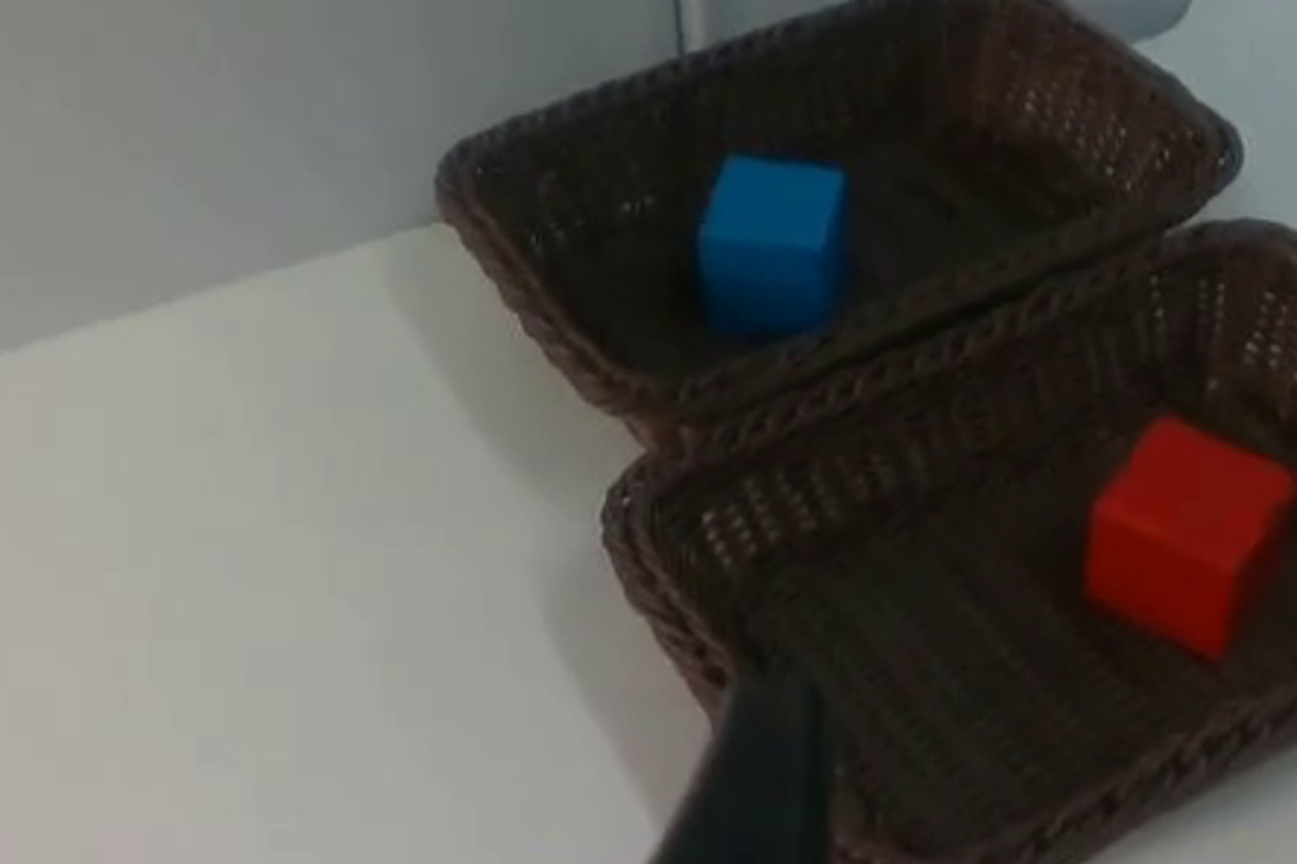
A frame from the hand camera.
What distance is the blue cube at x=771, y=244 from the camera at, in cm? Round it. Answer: approx. 69 cm
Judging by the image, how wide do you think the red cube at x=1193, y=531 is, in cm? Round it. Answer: approx. 5 cm
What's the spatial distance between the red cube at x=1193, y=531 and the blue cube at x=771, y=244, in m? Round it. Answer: approx. 0.20 m
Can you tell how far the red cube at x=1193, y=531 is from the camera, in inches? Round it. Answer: approx. 23 in
